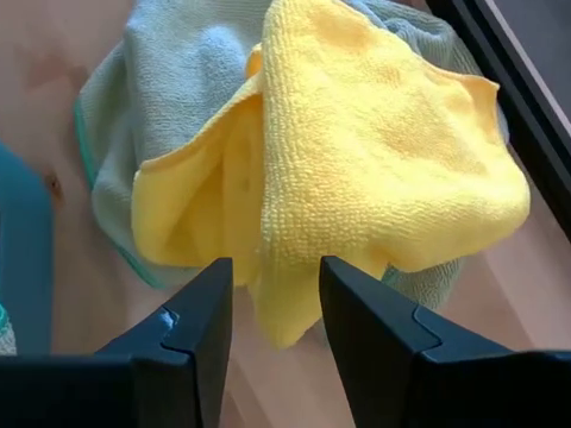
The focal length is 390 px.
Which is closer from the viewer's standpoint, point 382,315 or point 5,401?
point 5,401

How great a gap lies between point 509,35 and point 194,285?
0.274m

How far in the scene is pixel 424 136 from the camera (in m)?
0.161

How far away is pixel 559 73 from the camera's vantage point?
0.273 m

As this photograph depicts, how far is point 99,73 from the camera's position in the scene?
232 mm

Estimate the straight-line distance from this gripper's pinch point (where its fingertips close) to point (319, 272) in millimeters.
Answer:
11

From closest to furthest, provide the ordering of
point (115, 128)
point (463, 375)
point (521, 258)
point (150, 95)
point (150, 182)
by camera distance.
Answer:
point (463, 375)
point (150, 182)
point (150, 95)
point (115, 128)
point (521, 258)

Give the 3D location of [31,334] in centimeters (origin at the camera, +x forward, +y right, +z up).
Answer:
(18.3, -12.8, -6.1)

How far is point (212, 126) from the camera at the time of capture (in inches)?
5.69

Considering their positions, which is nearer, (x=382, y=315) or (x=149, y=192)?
(x=382, y=315)

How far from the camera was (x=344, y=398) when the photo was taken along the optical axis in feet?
0.766

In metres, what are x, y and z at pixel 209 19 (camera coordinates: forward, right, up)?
(0.234, -0.047, 0.120)

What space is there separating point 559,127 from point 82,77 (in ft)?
1.002

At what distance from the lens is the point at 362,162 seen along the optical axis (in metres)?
0.134

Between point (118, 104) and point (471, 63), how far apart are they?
22.1 cm

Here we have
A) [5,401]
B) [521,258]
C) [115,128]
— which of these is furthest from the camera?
[521,258]

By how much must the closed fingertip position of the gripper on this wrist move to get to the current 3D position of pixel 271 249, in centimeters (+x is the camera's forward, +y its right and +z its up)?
(0.2, -0.5, 0.8)

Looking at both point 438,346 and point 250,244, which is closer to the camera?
point 438,346

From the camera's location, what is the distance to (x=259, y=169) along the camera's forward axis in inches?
5.93

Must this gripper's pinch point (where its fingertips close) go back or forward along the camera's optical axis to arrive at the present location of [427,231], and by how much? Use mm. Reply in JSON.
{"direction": "forward", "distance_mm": 26}

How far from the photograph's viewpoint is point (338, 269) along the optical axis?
0.318 ft

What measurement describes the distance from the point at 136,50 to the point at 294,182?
152 mm

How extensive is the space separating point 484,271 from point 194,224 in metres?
0.183

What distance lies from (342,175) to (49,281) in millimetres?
181

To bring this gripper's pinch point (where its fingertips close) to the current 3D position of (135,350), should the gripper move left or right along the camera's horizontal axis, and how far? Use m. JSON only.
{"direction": "left", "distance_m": 0.023}

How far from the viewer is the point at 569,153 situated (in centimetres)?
25.1

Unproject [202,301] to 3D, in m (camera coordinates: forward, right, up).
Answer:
(0.074, -0.016, -0.017)
